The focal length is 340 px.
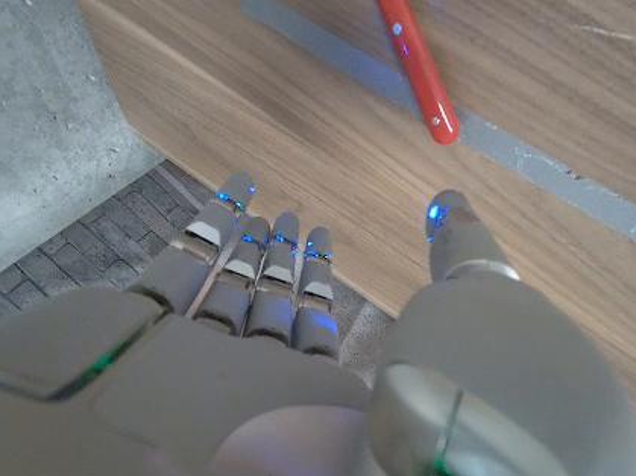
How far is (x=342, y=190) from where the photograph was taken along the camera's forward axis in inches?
12.22

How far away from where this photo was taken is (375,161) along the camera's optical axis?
26.6cm

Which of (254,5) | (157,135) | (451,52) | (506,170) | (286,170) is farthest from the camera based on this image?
(157,135)

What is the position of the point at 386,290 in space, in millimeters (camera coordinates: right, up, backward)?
(79, -56, -381)

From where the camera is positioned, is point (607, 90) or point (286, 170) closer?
point (607, 90)

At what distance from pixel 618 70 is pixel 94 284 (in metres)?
0.450

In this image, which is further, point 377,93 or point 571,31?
point 377,93

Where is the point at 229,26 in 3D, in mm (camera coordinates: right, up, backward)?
(-65, 146, -263)

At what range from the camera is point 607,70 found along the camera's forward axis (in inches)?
5.98

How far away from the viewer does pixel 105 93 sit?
44.5 centimetres

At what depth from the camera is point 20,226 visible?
438 millimetres

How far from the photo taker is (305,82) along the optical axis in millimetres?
256

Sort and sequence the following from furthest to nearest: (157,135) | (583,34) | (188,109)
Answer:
1. (157,135)
2. (188,109)
3. (583,34)

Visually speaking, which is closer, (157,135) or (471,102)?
(471,102)

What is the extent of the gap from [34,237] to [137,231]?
0.553ft

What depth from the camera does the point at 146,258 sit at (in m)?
0.397

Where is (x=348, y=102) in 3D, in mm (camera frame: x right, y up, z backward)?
(22, 89, -245)

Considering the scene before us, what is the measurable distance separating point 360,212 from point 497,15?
0.177 m

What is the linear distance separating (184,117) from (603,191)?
37.7 cm

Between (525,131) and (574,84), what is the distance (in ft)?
0.098

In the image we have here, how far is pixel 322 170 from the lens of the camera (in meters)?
0.310

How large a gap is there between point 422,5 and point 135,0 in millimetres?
255

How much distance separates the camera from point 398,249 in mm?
321
